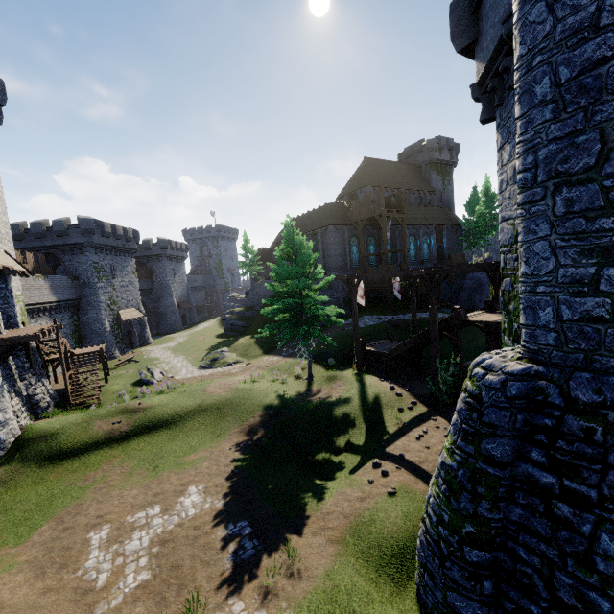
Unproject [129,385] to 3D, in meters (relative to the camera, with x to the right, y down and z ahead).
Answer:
(-15.23, 6.73, 26.42)

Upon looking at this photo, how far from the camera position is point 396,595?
23.5 feet

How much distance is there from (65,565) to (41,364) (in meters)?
18.8

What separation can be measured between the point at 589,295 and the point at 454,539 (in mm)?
4960

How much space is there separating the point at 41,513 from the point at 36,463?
3.77 m

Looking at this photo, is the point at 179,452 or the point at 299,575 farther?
the point at 179,452

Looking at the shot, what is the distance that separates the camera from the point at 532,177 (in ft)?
16.9

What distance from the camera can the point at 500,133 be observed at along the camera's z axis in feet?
35.0

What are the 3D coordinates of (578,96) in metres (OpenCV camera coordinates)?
(3.98, -3.08, 4.49)

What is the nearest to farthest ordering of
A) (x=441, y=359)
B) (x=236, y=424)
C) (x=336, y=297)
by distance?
(x=236, y=424), (x=441, y=359), (x=336, y=297)

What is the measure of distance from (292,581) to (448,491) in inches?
177

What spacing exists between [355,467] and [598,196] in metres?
11.0

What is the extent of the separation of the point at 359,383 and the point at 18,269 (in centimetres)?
2226

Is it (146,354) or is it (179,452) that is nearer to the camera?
(179,452)

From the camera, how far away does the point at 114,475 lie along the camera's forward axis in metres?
13.7

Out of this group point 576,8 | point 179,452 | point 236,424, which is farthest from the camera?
point 236,424

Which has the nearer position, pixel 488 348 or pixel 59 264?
pixel 488 348

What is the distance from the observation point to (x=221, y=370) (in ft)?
93.8

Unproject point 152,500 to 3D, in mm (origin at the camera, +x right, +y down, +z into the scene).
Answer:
(-5784, 7217, 11461)

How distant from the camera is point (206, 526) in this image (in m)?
9.81

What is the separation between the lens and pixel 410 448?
477 inches

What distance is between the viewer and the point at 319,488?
11.0 m

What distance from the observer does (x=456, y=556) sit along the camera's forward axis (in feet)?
19.0
